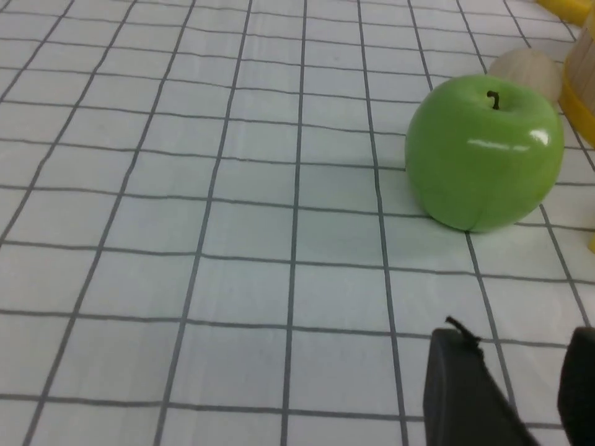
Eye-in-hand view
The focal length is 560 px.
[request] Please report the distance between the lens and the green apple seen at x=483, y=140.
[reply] 26.4 centimetres
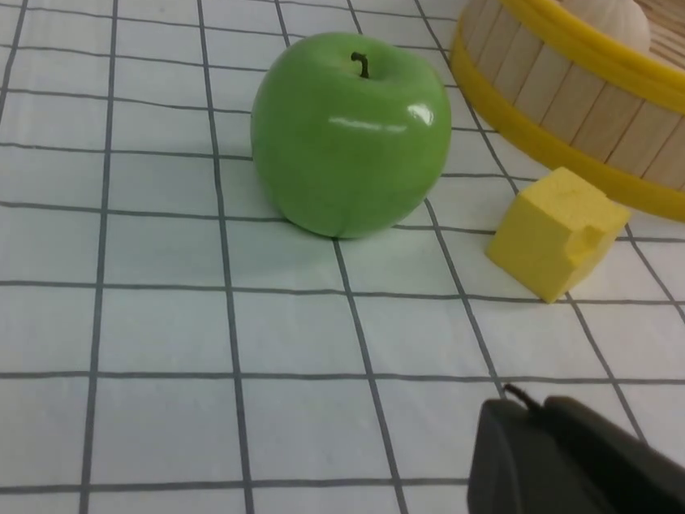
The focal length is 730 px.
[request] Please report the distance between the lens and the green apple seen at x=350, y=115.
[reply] 26.0 centimetres
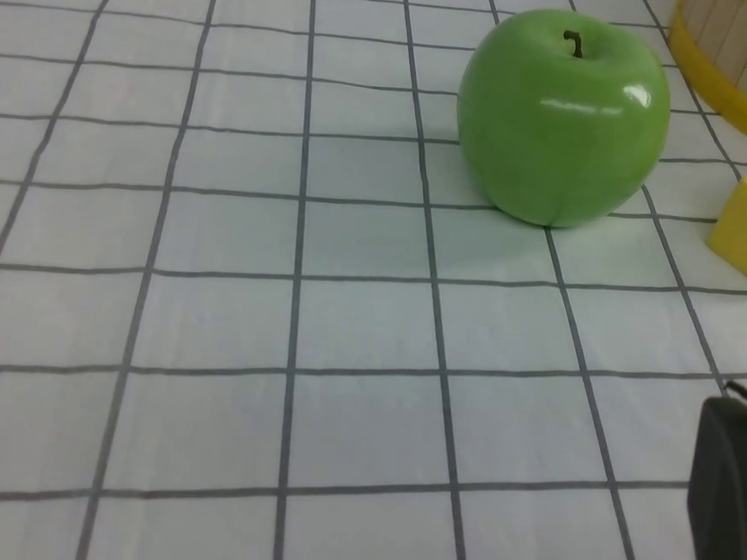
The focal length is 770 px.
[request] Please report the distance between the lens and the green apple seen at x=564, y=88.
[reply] 25.9 centimetres
